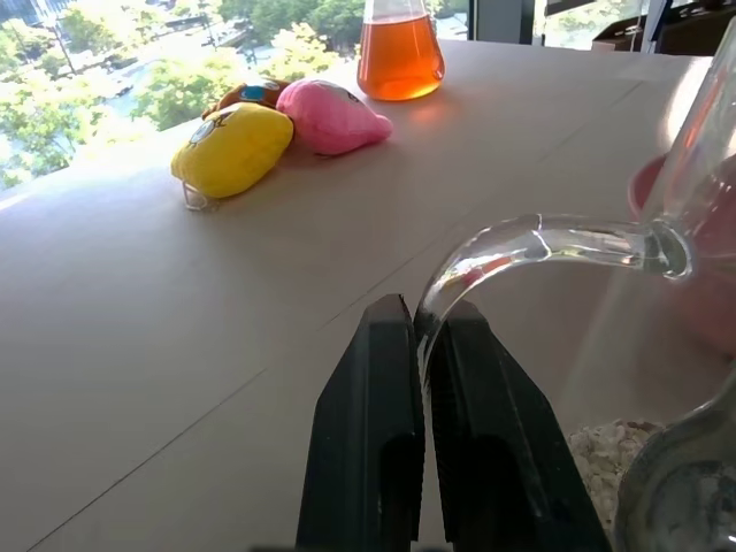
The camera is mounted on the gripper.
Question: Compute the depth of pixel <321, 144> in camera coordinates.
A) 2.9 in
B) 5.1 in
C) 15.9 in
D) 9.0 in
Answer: C

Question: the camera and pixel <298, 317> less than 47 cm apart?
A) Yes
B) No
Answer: A

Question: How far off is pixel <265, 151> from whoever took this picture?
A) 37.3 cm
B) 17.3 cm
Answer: A

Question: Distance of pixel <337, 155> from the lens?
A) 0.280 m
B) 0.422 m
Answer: B

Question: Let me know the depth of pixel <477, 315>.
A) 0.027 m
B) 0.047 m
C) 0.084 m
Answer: C

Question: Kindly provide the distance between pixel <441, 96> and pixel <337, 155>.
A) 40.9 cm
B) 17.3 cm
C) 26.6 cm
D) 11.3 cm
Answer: B

